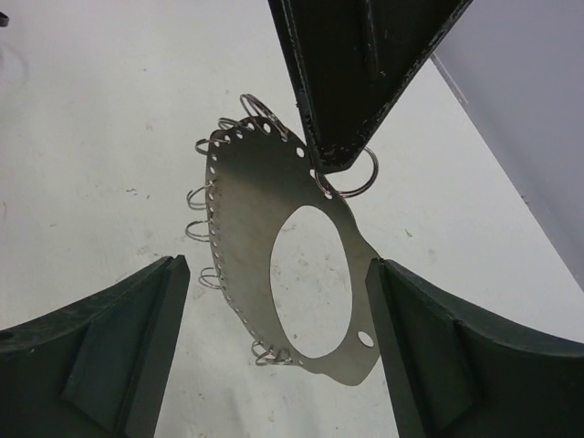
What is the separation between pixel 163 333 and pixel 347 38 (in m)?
0.104

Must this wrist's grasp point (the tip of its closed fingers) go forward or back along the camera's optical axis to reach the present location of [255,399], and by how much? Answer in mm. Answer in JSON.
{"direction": "forward", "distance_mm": 164}

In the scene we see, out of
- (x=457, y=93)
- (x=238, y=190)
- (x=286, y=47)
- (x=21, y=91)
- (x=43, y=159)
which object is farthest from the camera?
(x=457, y=93)

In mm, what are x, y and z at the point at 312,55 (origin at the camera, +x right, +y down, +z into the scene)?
(6, -46, 111)

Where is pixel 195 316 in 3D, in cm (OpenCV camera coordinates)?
(-8.0, 8.1, 32.7)

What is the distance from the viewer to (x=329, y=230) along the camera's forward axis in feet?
1.438

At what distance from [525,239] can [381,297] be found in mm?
552

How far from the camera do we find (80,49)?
16.63 inches

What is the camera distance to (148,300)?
0.109 meters

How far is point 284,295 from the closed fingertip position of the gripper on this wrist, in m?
0.229

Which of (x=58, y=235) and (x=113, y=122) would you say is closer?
(x=58, y=235)

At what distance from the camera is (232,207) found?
0.172 meters

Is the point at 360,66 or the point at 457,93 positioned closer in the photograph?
the point at 360,66

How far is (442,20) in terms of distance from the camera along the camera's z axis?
10.7 centimetres

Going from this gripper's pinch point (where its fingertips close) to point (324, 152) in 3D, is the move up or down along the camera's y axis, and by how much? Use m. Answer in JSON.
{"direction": "up", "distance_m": 0.040}

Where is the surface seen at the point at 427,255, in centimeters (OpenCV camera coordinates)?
(16.4, 4.4, 48.2)

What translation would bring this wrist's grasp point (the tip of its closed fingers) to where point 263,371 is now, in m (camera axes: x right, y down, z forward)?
(-0.018, 0.108, 0.177)

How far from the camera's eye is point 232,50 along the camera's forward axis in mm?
529

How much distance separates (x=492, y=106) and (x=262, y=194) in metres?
0.695

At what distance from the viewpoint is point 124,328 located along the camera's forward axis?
9.2cm

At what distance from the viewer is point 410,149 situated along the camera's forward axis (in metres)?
0.584

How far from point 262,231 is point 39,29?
1.338ft

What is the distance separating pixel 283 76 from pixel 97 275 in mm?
368

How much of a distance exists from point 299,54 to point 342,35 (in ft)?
0.042

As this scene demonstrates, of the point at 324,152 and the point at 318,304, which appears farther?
the point at 318,304

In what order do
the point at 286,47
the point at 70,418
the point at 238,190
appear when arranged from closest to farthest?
1. the point at 70,418
2. the point at 286,47
3. the point at 238,190

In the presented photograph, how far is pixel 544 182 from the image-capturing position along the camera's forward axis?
0.651 m
